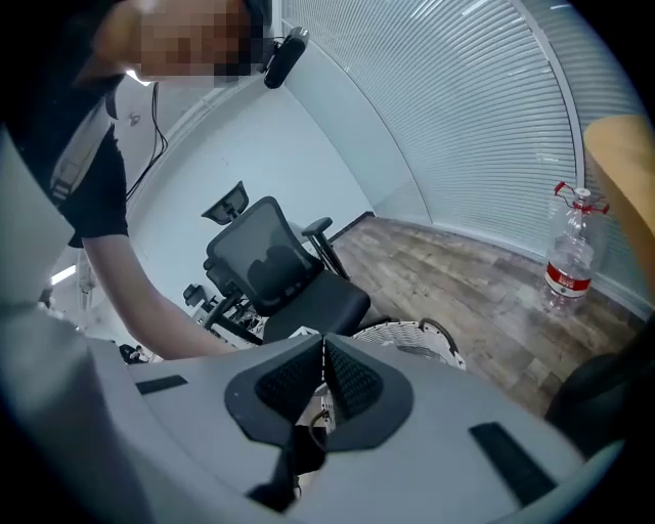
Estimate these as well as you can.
Going by depth from the camera, is the point at (x=350, y=206) the nearer one relative to the point at (x=354, y=120)?
Answer:
No
What's the depth to the point at (x=450, y=197)?
Answer:
890 millimeters
Does the point at (x=292, y=305) lie beyond 340 millimeters of the camera?
Answer:
Yes
By what amount is the point at (x=359, y=256) deeper than the point at (x=452, y=249)?
Answer:
744 millimeters
